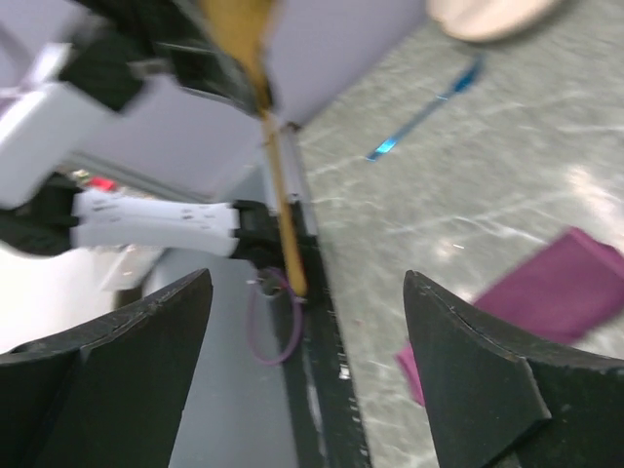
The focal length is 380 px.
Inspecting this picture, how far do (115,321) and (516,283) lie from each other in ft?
1.342

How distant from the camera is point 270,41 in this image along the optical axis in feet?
2.103

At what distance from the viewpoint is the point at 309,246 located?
649 millimetres

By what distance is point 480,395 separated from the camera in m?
0.077

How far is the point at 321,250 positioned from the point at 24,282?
1.783 m

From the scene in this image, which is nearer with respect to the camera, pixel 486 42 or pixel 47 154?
pixel 47 154

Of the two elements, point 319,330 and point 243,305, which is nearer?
point 319,330

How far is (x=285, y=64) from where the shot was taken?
681 millimetres

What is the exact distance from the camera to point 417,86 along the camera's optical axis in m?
0.597

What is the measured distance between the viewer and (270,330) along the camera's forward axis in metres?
0.651

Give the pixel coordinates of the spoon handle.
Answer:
(284, 214)

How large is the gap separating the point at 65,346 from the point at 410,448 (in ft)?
1.507

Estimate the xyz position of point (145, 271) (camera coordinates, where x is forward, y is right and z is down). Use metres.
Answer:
(1.006, -0.457, 0.105)

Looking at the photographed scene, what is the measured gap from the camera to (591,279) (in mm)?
361

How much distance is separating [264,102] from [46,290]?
1.794m

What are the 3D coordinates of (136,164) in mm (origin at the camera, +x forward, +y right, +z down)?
(801, -383, -142)

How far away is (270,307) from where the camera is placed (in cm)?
66.8
